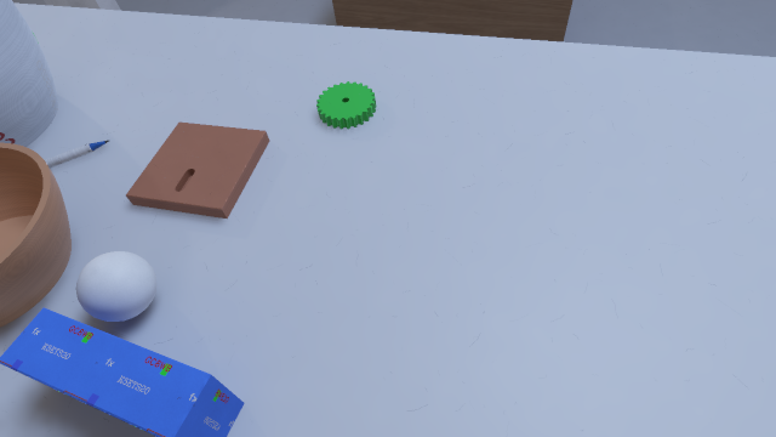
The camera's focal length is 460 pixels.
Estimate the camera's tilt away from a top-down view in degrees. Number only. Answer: 37
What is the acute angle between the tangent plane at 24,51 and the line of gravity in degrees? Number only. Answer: 6
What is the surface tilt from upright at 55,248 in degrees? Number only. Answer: 22
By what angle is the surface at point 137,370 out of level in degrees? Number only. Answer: 0
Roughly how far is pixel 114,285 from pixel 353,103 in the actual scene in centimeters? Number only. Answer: 22
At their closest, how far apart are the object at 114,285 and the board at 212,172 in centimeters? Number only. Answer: 5
